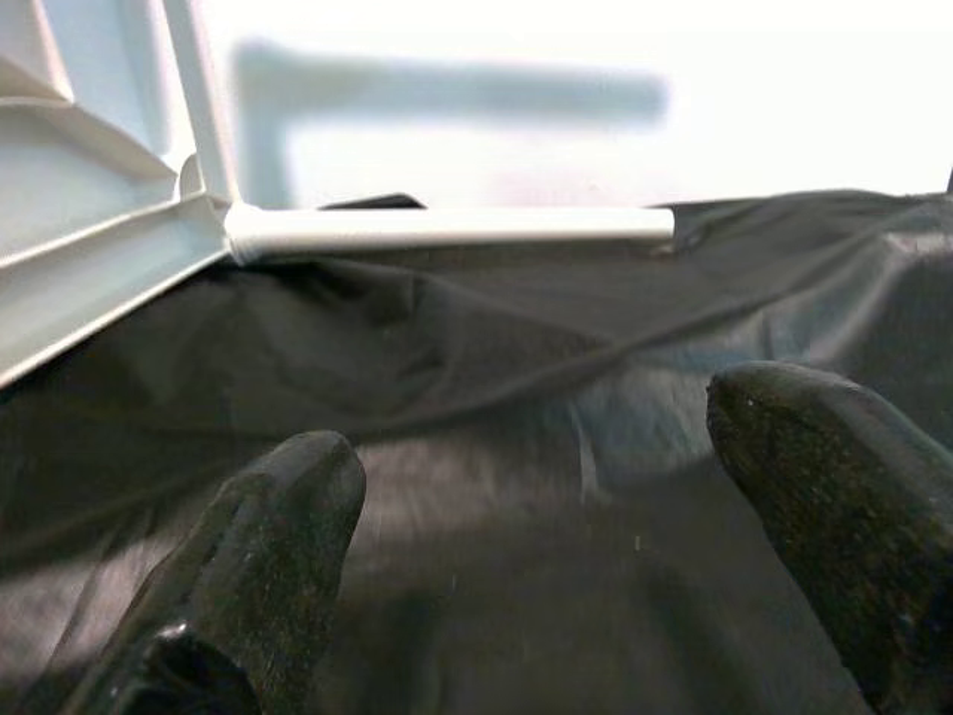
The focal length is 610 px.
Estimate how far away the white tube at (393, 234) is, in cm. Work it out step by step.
Real span ≈ 34.4 cm
Edges: (228, 234), (672, 234)
Apparent span = 672 − 228 = 444 px
Depth = focal length × real span / apparent span = 610 × 34.4 / 444 = 47.3 cm
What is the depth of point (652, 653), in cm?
15.7
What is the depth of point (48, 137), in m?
0.306
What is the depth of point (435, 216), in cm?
42.7
